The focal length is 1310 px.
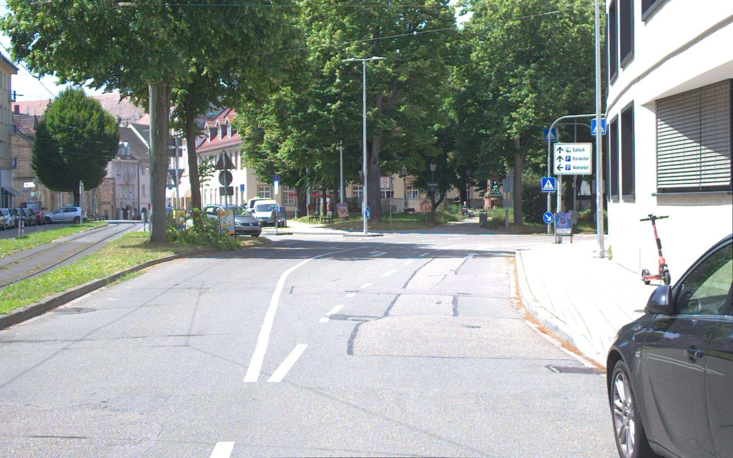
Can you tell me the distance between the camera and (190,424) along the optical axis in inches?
364

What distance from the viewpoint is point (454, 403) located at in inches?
406

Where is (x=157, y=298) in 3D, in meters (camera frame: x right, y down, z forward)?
(-3.62, 1.29, 22.94)

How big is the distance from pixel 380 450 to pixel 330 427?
97 cm

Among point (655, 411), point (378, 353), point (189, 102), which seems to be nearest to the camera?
point (655, 411)

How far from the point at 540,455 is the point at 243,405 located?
115 inches

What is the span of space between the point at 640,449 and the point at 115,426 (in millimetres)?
3753

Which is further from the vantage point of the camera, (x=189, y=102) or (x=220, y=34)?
(x=189, y=102)

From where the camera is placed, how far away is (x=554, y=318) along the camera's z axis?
58.2ft

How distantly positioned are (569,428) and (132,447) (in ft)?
10.0

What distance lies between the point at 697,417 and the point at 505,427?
3149mm

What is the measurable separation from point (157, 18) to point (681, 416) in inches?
1356

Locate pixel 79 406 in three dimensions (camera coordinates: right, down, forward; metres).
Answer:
(-2.24, 1.42, 10.29)

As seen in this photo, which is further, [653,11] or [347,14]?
[347,14]

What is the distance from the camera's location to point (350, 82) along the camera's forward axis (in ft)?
236

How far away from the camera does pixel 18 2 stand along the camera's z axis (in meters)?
42.1

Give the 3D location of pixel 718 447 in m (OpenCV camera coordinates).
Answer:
(1.65, 1.03, 6.08)

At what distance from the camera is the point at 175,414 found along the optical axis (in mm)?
9803

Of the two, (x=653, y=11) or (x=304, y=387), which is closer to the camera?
(x=304, y=387)

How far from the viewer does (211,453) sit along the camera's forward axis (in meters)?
8.16

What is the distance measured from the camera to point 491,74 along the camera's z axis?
7942 cm

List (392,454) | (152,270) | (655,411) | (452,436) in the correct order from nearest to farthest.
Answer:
(655,411) < (392,454) < (452,436) < (152,270)

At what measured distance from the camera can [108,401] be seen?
10497mm
